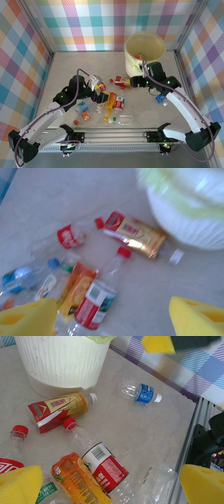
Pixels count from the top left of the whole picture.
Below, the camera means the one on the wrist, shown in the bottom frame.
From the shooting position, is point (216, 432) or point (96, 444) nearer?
point (96, 444)

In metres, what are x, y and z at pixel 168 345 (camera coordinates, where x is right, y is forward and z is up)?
(0.064, 0.151, 0.083)

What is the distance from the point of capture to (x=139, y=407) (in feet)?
1.635

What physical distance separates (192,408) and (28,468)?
0.652 metres

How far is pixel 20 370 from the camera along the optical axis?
0.447 metres

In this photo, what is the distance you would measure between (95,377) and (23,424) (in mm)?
234

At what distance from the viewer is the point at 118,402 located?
484 millimetres

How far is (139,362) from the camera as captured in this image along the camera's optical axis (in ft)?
2.415

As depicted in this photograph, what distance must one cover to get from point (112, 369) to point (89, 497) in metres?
0.502

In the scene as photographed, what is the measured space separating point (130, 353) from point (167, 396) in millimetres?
324

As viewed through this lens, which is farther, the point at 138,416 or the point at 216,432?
the point at 138,416

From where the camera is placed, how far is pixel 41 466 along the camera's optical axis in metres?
0.302

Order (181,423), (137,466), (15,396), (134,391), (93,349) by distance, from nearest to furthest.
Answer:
(93,349), (137,466), (15,396), (134,391), (181,423)

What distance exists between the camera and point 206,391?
64.1 centimetres

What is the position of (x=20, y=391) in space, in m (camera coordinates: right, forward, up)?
(-0.263, 0.400, 0.084)

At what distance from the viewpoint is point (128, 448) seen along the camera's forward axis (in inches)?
15.25

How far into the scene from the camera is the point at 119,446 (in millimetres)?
384
